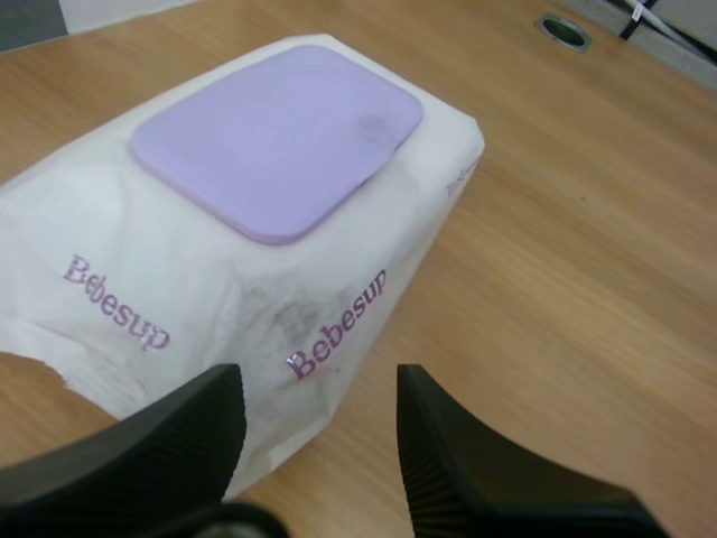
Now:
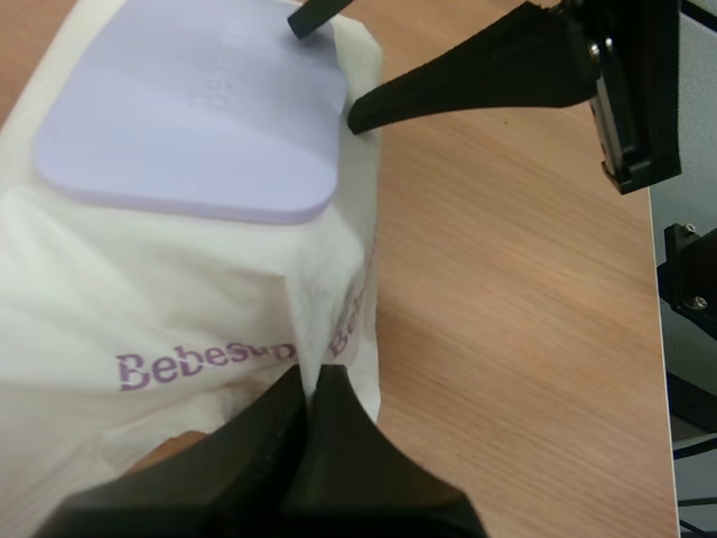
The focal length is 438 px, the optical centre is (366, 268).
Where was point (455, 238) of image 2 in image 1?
[520, 301]
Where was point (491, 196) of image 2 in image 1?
[560, 267]
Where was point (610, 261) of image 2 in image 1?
[679, 349]
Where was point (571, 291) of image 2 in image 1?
[633, 372]
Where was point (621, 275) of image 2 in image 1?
[690, 364]
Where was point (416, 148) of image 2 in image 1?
[493, 213]
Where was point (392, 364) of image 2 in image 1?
hidden
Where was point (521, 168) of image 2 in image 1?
[595, 244]
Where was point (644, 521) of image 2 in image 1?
out of view
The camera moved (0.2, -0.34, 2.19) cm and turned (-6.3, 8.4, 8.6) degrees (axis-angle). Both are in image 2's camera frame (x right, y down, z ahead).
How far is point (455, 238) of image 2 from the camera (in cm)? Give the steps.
In image 1: (520, 301)
Lens distortion: small
Corrected for the turn = (520, 301) rotated by (6.3, -8.4, -8.6) degrees = (451, 235)
Shift in x = 451 - 455 = -4 px, too small to triangulate
Estimated depth ≈ 23.7 cm
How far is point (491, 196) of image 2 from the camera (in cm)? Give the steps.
In image 1: (560, 267)
Lens distortion: small
Corrected for the turn = (560, 267) rotated by (6.3, -8.4, -8.6) degrees = (483, 197)
Shift in x = 483 - 491 = -8 px, too small to triangulate
Estimated depth ≈ 26.5 cm
